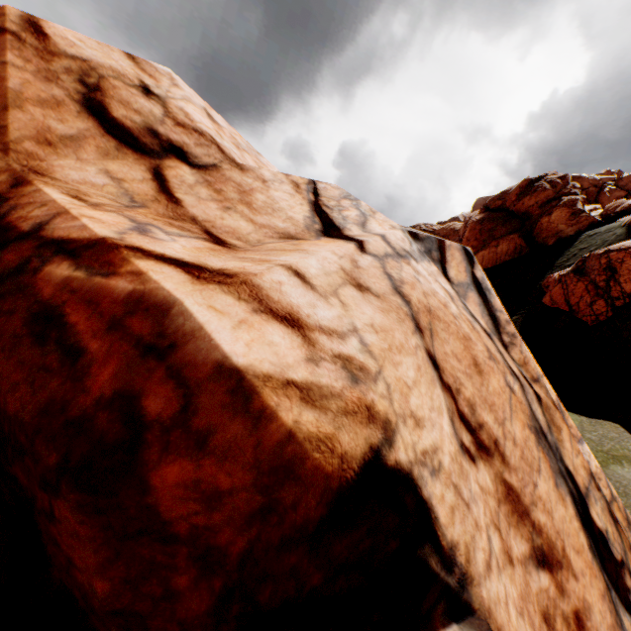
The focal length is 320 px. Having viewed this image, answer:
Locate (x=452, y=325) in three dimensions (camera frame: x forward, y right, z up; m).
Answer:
(4.38, 1.89, -0.14)

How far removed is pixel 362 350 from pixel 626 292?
20.9 m

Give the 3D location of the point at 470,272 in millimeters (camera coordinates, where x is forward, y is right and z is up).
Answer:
(6352, 3098, 856)

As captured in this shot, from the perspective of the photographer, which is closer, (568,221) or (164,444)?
(164,444)

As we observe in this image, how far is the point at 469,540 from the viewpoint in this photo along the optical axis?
2521 mm

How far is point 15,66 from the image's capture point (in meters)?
3.09

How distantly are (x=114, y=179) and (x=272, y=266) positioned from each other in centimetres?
205

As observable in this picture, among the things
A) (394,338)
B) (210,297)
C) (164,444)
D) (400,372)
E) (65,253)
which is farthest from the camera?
(394,338)

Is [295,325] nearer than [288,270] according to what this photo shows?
Yes

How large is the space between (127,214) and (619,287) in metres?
22.3

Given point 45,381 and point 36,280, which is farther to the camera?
point 36,280

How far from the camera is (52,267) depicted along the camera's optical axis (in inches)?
83.2

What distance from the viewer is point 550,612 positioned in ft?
11.3

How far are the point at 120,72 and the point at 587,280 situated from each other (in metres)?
22.5

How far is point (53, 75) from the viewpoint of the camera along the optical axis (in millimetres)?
3290

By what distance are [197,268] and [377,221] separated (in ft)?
12.8

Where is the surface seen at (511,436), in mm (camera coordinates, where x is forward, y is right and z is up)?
(4353, 2697, -1660)

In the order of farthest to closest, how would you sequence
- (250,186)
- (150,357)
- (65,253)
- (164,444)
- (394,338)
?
(250,186), (394,338), (65,253), (150,357), (164,444)

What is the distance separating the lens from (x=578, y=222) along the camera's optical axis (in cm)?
2619

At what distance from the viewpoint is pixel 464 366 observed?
4.17 metres

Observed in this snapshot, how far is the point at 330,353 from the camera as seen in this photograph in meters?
2.32

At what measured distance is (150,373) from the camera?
5.75ft

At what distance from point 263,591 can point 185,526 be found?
594mm
